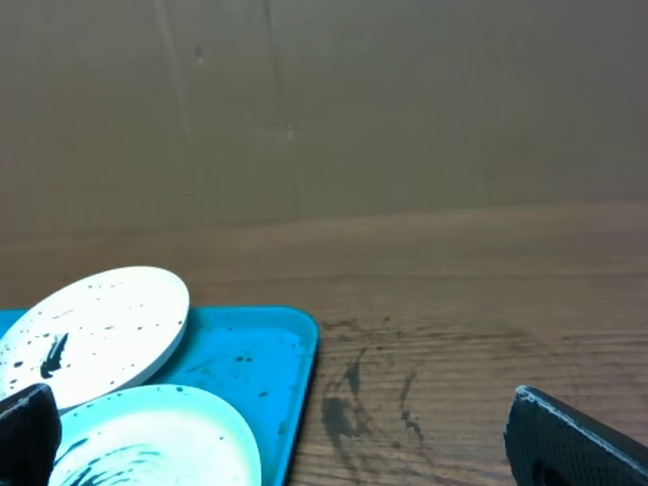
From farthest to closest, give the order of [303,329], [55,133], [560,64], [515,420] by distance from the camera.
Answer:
[55,133]
[560,64]
[303,329]
[515,420]

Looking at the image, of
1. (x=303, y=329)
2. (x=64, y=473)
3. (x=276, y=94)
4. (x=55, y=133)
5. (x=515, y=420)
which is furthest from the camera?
(x=55, y=133)

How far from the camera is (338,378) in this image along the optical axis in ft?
1.177

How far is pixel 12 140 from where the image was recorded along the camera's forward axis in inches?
26.38

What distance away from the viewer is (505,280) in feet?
1.457

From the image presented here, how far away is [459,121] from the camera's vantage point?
54.7cm

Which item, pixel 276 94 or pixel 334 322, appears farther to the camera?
pixel 276 94

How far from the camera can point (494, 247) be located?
0.500 meters

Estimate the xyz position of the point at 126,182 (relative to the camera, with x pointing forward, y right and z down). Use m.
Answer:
(0.667, -0.293, -0.090)

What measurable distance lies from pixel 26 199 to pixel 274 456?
649 millimetres

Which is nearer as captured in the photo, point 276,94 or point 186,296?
point 186,296

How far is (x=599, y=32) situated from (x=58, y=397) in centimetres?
60.4

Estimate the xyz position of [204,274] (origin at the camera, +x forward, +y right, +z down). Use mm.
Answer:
(538, -141, 37)

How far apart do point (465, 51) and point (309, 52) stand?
0.560ft

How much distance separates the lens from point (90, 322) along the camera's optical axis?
1.462ft

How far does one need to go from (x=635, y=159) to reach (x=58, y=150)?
74.3cm

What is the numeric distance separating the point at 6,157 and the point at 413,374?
69.4cm

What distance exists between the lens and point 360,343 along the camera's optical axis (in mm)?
392

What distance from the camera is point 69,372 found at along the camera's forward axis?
0.390 meters

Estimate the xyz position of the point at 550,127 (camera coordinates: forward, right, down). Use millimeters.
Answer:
(531, 245, -126)

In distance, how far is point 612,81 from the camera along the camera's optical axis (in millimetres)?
500

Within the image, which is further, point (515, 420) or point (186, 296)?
point (186, 296)

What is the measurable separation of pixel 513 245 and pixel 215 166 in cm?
38.1
